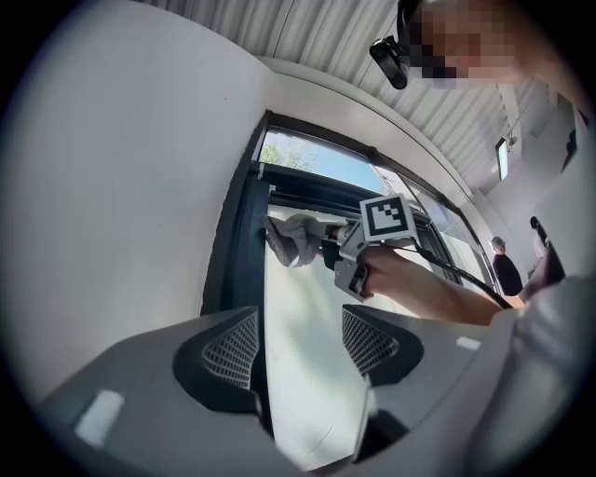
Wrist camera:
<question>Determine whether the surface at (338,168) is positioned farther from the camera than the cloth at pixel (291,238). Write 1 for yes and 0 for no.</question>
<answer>1</answer>
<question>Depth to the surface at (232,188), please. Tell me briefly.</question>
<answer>Estimated at 30 centimeters.</answer>
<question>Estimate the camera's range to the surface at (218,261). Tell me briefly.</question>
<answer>Roughly 21 centimeters.</answer>
